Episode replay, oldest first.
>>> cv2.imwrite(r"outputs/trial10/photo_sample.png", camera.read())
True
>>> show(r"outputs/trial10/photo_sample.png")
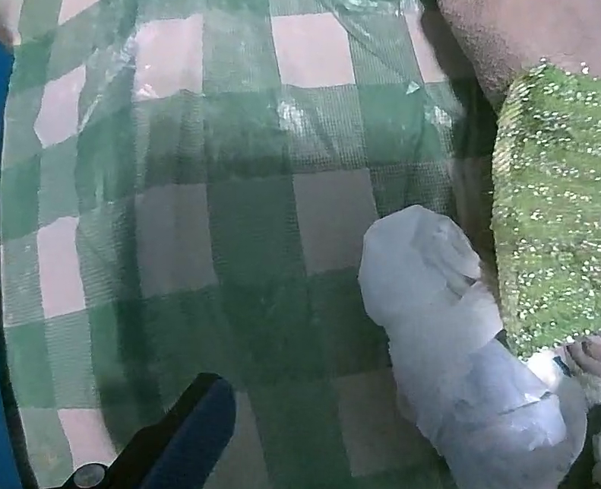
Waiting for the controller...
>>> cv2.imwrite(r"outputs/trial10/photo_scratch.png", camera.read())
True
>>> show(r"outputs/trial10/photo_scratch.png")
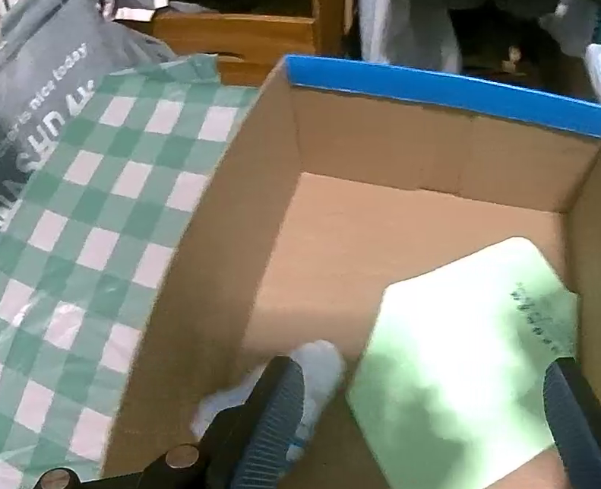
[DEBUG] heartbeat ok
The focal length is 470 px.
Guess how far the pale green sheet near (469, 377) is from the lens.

Its depth is about 10.3 in.

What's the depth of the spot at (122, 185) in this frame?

Close to 15.5 in.

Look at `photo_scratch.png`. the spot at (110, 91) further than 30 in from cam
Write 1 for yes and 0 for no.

0

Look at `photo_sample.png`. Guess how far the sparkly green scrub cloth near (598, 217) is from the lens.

I'd estimate 4.5 in.

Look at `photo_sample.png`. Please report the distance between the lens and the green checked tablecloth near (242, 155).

Estimated at 6.3 in.

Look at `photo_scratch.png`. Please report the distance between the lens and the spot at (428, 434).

Looks like 9.8 in.

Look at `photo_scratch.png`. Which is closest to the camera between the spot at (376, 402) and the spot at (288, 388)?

The spot at (288, 388) is the nearer one.

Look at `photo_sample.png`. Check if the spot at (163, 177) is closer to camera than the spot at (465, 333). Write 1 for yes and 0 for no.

0

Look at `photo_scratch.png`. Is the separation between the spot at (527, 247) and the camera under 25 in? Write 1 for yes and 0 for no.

1

